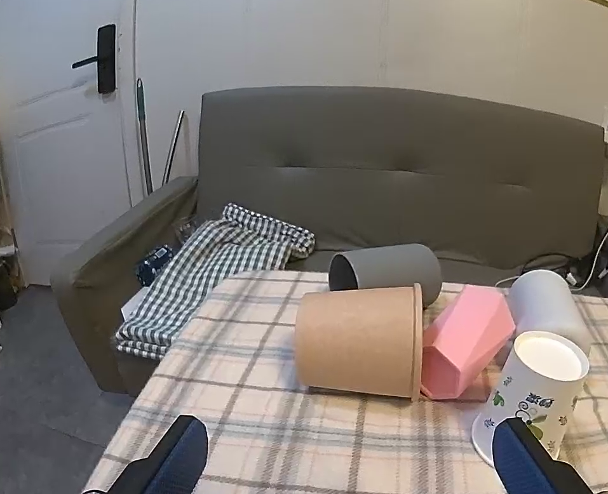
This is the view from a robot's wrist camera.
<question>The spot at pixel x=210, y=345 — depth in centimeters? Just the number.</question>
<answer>35.1</answer>
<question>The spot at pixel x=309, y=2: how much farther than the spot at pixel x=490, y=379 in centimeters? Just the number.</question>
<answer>68.8</answer>
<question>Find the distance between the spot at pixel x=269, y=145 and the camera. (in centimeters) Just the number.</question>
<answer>105.0</answer>
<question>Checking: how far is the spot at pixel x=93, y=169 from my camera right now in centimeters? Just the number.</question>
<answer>132.6</answer>
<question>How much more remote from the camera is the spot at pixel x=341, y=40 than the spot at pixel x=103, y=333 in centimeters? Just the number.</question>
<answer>25.1</answer>
